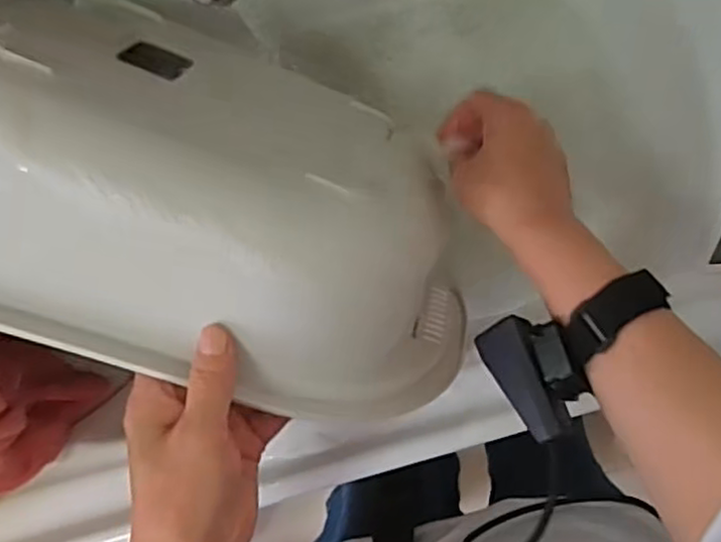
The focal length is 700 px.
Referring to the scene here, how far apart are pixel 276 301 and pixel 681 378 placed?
20.3cm

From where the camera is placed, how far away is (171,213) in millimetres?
366

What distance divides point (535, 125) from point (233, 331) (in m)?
0.210

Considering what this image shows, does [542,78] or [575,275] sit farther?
[542,78]

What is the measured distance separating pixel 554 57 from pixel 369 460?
1.103ft

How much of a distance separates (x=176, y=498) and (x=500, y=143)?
25.4 cm

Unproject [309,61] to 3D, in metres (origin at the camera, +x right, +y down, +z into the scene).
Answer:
(-0.031, -0.155, 0.586)

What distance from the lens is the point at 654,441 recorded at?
0.311m

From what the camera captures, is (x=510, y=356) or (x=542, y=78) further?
(x=542, y=78)

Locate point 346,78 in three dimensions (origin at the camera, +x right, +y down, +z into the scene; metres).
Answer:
(-0.004, -0.144, 0.583)

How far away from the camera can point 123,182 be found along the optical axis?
36.6cm

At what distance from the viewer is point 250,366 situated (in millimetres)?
388

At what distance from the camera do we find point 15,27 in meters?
0.412

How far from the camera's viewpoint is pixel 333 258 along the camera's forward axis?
37.9 cm

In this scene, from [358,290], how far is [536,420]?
0.383ft

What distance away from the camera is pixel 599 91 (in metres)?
0.544

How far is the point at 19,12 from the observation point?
437 millimetres

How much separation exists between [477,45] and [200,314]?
0.315 m

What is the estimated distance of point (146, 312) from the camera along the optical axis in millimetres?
382

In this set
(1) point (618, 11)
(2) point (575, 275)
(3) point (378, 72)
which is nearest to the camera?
(2) point (575, 275)

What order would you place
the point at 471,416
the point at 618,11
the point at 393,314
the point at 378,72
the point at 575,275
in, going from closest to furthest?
the point at 575,275 → the point at 393,314 → the point at 471,416 → the point at 618,11 → the point at 378,72

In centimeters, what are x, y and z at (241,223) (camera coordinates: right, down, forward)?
(-5.2, -2.0, 36.6)

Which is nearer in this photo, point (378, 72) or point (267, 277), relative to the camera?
point (267, 277)
